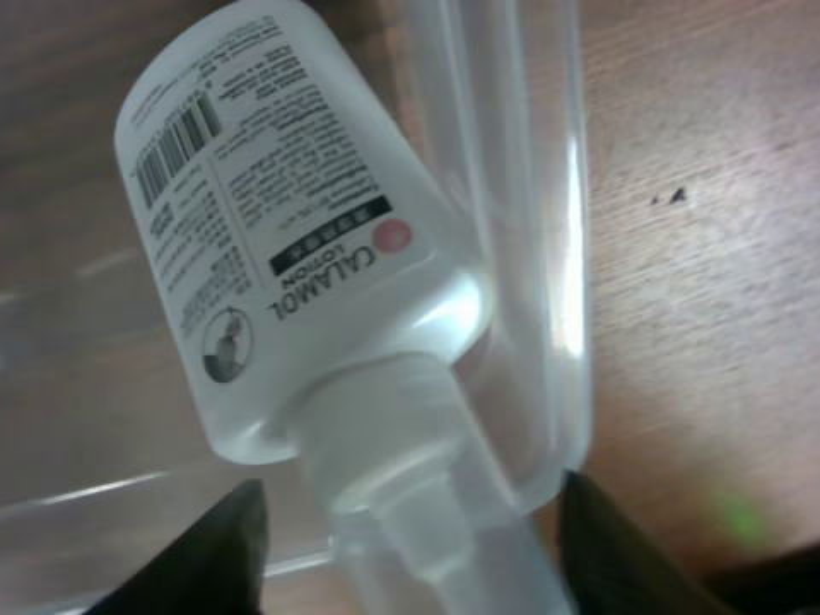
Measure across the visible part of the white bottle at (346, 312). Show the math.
Real size ≈ 5.6 cm
Edges: (186, 366), (479, 268)
Apparent size = sqrt((479 - 186)^2 + (366 - 268)^2) = 309 px
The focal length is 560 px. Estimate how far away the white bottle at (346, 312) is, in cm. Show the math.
Distance from the camera = focal length * real size / apparent size = 560 * 5.6 / 309 = 10.1 cm
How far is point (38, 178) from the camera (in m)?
0.16
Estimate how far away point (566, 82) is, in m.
0.16
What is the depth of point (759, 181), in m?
0.19
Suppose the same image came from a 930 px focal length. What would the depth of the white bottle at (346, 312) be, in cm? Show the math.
Distance from the camera = focal length * real size / apparent size = 930 * 5.6 / 309 = 16.9 cm
